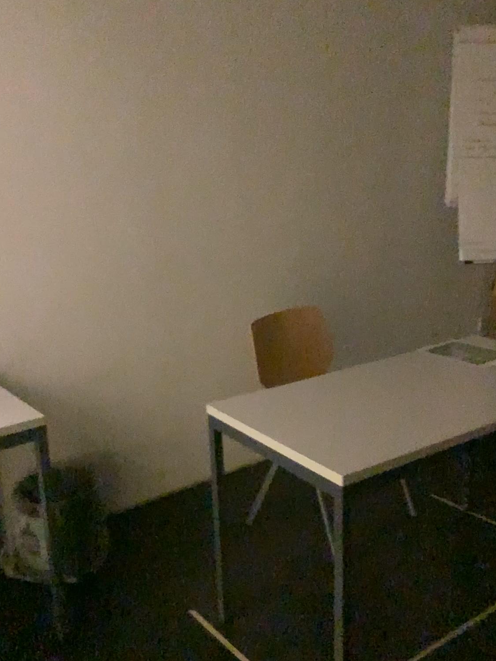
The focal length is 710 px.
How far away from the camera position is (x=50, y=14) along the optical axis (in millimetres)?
2401

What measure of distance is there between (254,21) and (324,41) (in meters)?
0.39

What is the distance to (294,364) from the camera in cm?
280

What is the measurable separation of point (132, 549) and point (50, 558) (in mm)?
332

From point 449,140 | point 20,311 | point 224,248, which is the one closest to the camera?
point 20,311

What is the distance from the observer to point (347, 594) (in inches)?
90.5

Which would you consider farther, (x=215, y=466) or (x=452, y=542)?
(x=452, y=542)

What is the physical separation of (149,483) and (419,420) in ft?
4.87

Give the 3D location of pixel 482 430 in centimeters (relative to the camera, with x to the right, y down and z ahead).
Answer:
(63, 27, 187)

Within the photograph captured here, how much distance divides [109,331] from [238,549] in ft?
3.15

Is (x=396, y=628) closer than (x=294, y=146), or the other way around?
(x=396, y=628)

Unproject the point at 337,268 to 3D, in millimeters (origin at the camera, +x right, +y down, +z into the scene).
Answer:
(434, -299, 3428)

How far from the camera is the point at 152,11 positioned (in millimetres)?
2618

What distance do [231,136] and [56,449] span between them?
144 centimetres

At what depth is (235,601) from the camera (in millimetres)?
2281

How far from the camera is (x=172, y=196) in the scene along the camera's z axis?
110 inches

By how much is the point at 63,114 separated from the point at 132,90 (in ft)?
0.94

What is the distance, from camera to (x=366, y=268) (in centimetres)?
355

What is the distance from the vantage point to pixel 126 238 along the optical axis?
2.71 m

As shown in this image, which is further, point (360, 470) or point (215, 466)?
point (215, 466)

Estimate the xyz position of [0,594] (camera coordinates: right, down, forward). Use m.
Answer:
(-0.83, 0.89, 2.37)

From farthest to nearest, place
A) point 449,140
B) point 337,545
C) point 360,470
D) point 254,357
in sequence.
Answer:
point 449,140, point 254,357, point 337,545, point 360,470

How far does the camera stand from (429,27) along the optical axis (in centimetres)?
349
